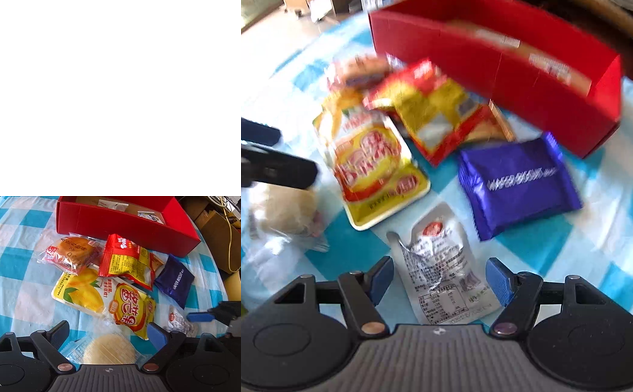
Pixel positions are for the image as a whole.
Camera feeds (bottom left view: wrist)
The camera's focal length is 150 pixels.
Which is at less depth: the checked tablecloth at (2, 268) or the red box at (119, 223)?
Answer: Looks like the checked tablecloth.
is the spot at pixel (204, 230) nearer to camera compared to the small orange packet at (156, 263)
(yes/no)
Answer: No
Report the depth value at the bun at (72, 251).
Answer: I'd estimate 7.2 inches.
Find the distance between the spot at pixel (58, 255) and the camera.
Answer: Around 6.8 inches.
Estimate how far from the lens the spot at pixel (19, 306) is.
Answer: Its depth is about 6.3 inches.
Estimate depth: the spot at pixel (142, 261).
Answer: Around 8.8 inches.
Estimate depth: the spot at pixel (177, 318).
Answer: 9.7 inches, roughly.
